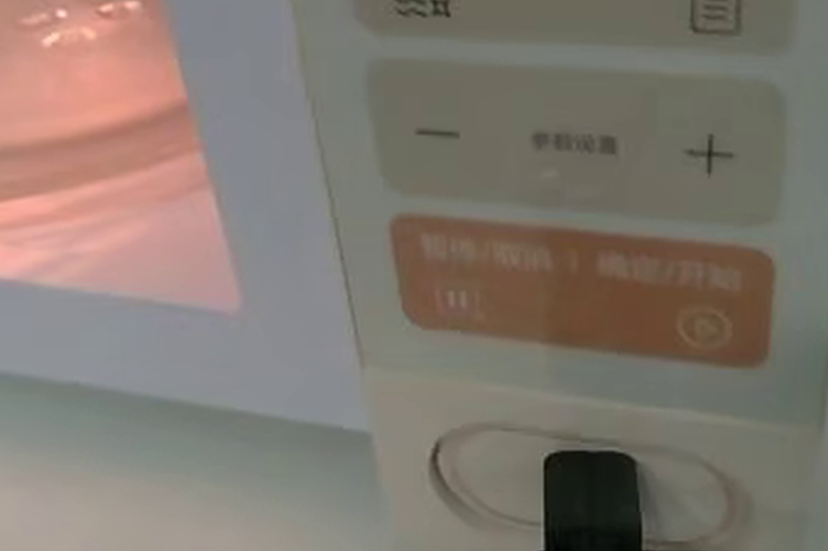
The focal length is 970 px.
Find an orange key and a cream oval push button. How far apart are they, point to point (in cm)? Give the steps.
Orange key: pixel (579, 292), depth ≈ 15.0 cm
Cream oval push button: pixel (496, 471), depth ≈ 17.5 cm
Gap across the image ≈ 3.9 cm
Depth gap = 17.5 - 15.0 = 2.5 cm
Distance = √(gap across the image² + depth gap²) = √(3.9² + 2.5²) = 4.6 cm
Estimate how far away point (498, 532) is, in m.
0.185
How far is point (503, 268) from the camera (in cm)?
15.1
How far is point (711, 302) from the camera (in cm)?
14.5
